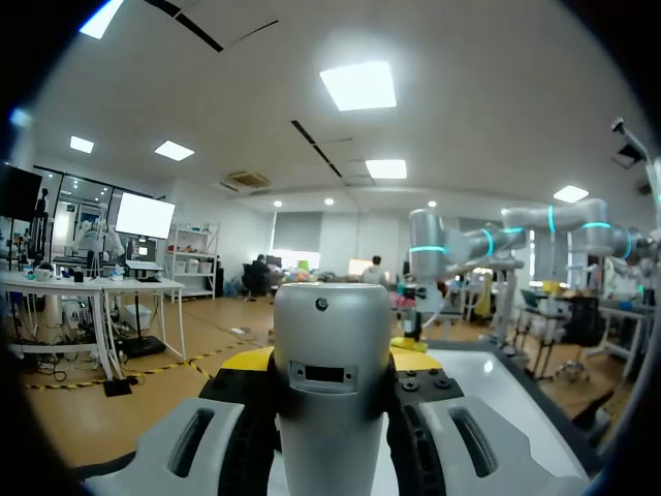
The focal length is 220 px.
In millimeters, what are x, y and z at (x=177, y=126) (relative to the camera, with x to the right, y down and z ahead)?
(-2114, -1718, 1964)

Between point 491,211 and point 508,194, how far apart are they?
87.8cm

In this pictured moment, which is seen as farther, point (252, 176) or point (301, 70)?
point (252, 176)

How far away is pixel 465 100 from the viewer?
1443 mm

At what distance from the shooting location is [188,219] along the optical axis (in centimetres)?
399.7

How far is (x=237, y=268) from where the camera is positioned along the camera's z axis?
5.151 metres

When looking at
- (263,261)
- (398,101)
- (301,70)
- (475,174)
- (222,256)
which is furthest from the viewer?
(263,261)

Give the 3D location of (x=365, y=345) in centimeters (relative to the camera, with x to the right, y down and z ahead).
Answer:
(1.1, 3.3, 7.5)

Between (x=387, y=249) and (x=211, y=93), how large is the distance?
4.483 m

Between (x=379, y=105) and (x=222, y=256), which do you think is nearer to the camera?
(x=379, y=105)

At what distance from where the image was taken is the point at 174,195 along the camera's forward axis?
3.642 meters

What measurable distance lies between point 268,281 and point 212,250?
1581 mm

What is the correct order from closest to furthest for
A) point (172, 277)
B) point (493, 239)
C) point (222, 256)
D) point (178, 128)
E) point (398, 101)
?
point (493, 239)
point (398, 101)
point (178, 128)
point (172, 277)
point (222, 256)

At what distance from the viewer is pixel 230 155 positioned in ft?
9.785

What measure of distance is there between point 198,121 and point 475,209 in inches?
208.50

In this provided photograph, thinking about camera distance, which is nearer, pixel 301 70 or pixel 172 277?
pixel 301 70

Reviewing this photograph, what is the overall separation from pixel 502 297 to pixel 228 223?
5.562 m

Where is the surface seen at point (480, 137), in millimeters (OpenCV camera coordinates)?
(1748, -1414, 1927)

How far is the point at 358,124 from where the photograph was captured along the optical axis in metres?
2.208

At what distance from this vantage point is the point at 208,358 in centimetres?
172.7

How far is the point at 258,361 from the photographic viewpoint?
86mm

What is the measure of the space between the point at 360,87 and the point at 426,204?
3329 mm

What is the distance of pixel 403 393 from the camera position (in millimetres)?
64
